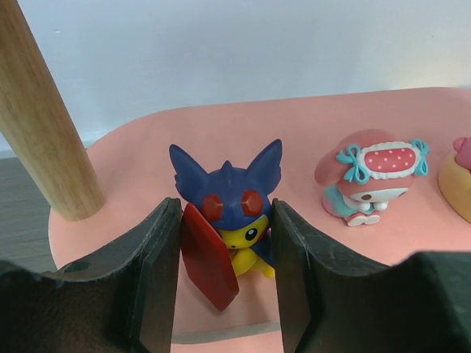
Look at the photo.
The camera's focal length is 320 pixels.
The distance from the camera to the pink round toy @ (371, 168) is 5.9 in.
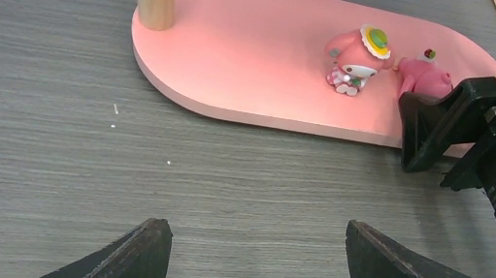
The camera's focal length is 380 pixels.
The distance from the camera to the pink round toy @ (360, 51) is 11.6 in.
